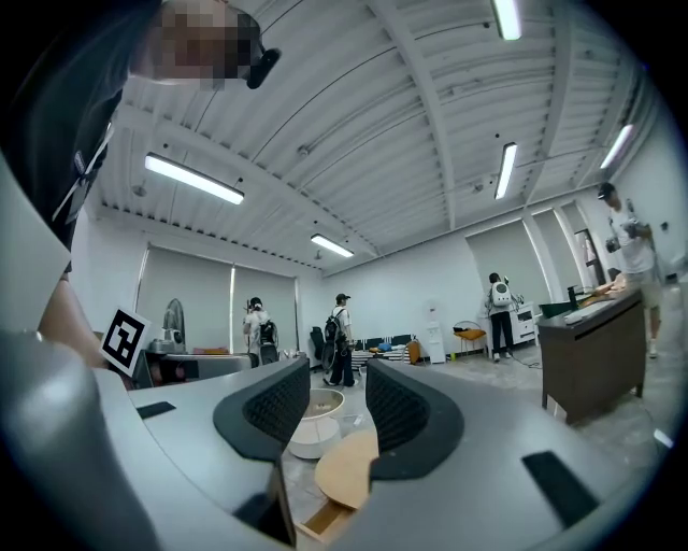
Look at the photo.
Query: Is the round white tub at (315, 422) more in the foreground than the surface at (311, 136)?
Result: Yes.
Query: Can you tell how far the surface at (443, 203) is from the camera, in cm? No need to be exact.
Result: 250
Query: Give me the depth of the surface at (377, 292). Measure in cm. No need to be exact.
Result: 402
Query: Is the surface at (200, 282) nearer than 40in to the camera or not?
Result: No.
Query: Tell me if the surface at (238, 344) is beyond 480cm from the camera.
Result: No.
